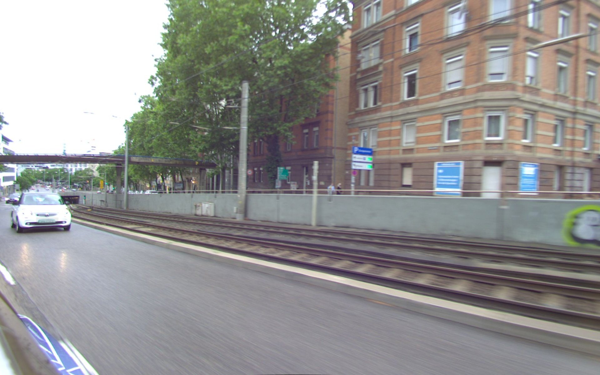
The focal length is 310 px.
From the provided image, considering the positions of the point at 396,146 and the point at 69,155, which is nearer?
the point at 396,146

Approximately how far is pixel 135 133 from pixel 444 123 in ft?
191

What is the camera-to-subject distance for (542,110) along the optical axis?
63.5ft

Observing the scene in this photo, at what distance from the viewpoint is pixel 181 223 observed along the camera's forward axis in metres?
17.1

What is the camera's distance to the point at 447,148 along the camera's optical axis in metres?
20.5

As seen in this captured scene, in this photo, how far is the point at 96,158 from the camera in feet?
135

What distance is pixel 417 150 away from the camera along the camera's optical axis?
2226 cm

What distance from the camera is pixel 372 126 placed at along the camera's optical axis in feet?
84.3

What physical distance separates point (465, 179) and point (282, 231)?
12631mm

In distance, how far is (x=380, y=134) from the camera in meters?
25.0

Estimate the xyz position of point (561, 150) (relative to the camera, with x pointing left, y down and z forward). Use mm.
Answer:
(-17508, -2319, 20518)

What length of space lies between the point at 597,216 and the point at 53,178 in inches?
3137

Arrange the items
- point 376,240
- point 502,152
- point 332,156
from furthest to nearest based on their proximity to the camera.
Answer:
point 332,156 → point 502,152 → point 376,240

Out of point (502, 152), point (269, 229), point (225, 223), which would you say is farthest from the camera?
point (502, 152)

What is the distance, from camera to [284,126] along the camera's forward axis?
2520cm

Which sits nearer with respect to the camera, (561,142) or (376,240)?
(376,240)

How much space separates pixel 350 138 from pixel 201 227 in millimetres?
16969

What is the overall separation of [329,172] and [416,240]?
69.7 ft

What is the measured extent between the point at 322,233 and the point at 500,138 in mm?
13739

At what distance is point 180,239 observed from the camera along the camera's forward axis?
39.2 ft

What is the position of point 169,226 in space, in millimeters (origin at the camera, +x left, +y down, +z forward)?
(6356, 1966, 15767)

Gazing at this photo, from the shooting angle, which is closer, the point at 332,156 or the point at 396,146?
the point at 396,146

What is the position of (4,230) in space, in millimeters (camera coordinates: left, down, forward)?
(12076, 1772, 12953)
